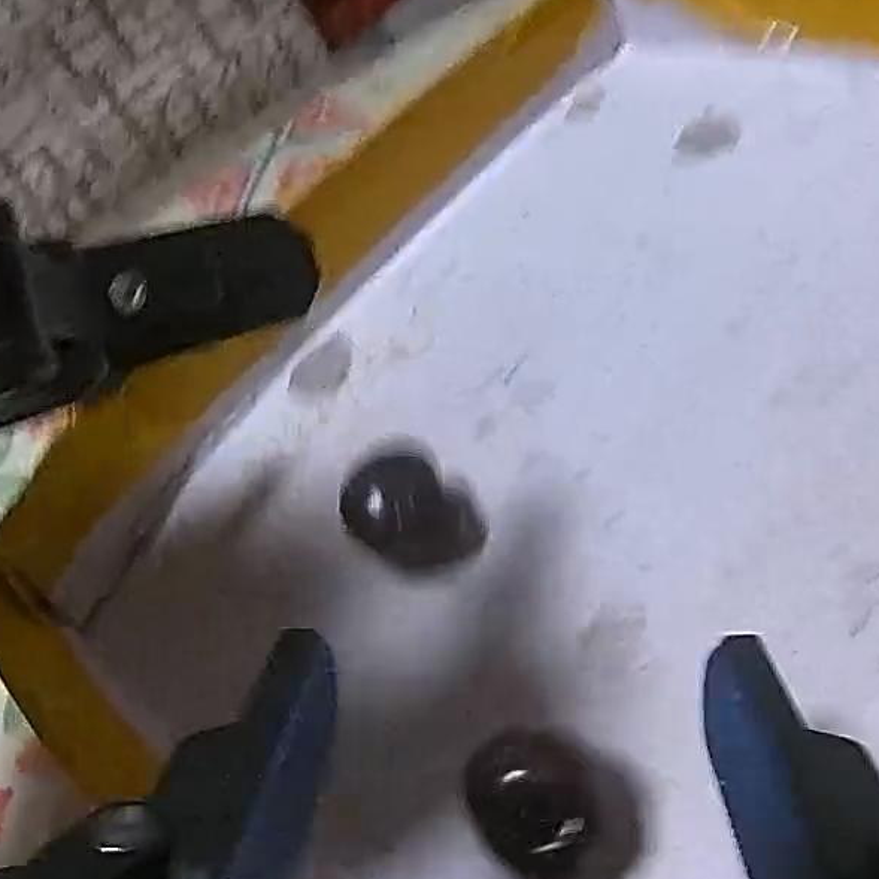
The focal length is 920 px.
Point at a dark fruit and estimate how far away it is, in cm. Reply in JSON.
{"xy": [399, 506], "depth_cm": 19.3}
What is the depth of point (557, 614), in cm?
18.7
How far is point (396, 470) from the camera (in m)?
0.196
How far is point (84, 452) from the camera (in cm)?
22.2
